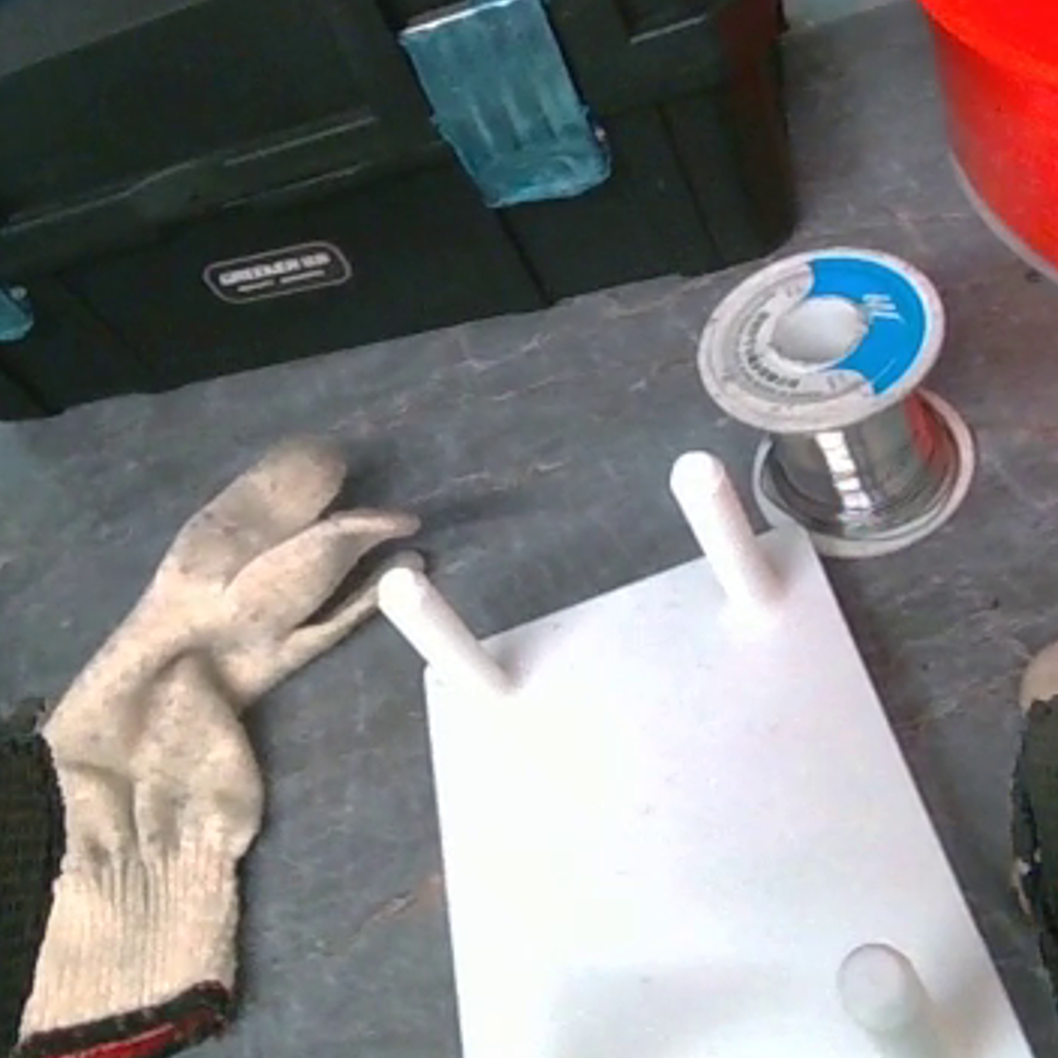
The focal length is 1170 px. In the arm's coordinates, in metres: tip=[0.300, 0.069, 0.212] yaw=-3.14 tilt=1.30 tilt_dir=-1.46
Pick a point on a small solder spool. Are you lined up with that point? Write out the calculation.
Small solder spool: pixel (825, 341)
Spot straight below the gripper: below the picture
Gap right in the picture: about 0.031 m
Gap up in the picture: about 0.182 m
Picture right, in the arm's axes = (cos(yaw), sin(yaw)) = (cos(-3.14), sin(-3.14)) = (-1.000, -0.002)
Picture up, in the arm's axes = (-sin(yaw), cos(yaw)) = (0.002, -1.000)
Move = gap right * picture right + gap up * picture up = 0.031 * (-1.000, -0.002) + 0.182 * (0.002, -1.000) = (-0.031, -0.182) m
Goal = tip + move = (0.300, 0.069) + (-0.031, -0.182) = (0.269, -0.113) m
Length of the move = sqrt((-0.031)^2 + (-0.182)^2) = 0.185 m
Lined up (within 0.02 m)? 0.185 >= 0.02, so no
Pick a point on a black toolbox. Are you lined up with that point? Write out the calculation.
Black toolbox: pixel (151, 157)
Spot straight below the gripper: below the picture
Gap right in the picture: about -0.169 m
Gap up in the picture: about 0.296 m
Picture right, in the arm's axes = (cos(yaw), sin(yaw)) = (cos(-3.14), sin(-3.14)) = (-1.000, -0.002)
Picture up, in the arm's axes = (-sin(yaw), cos(yaw)) = (0.002, -1.000)
Move = gap right * picture right + gap up * picture up = -0.169 * (-1.000, -0.002) + 0.296 * (0.002, -1.000) = (0.170, -0.296) m
Goal = tip + move = (0.300, 0.069) + (0.170, -0.296) = (0.470, -0.227) m
Length of the move = sqrt(0.170^2 + (-0.296)^2) = 0.341 m
Lined up (within 0.02 m)? 0.341 >= 0.02, so no
